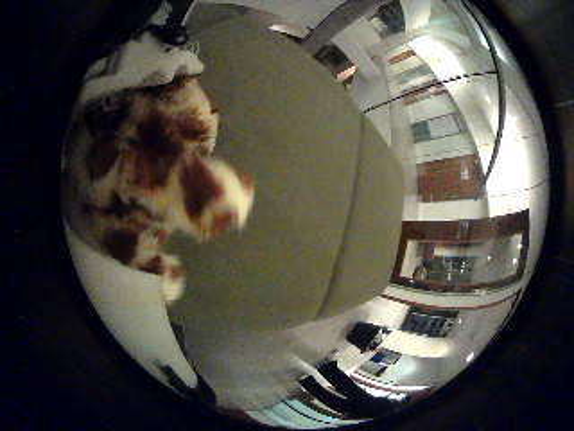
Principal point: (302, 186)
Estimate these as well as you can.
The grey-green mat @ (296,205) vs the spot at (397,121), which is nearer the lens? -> The grey-green mat @ (296,205)
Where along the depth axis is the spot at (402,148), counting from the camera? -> 2.07 meters
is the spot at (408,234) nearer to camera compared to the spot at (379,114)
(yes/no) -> Yes
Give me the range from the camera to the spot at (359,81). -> 3.96 meters
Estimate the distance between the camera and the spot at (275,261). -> 0.21 meters
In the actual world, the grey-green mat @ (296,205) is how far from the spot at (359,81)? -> 5.72 meters
